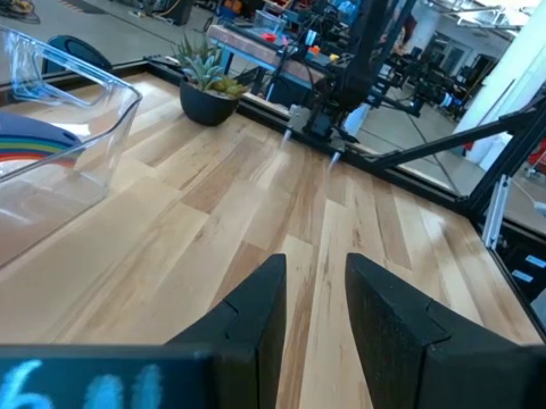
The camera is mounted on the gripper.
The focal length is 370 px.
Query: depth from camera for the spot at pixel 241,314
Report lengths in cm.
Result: Roughly 6.8 cm.
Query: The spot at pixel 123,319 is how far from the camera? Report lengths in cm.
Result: Roughly 26.8 cm.
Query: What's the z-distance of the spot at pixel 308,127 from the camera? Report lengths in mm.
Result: Roughly 744 mm.
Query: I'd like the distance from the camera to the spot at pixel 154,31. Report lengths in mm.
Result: Roughly 4731 mm.
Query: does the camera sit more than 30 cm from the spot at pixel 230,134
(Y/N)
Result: Y.
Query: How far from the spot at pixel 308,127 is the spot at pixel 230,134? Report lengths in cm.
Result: Roughly 18.0 cm.
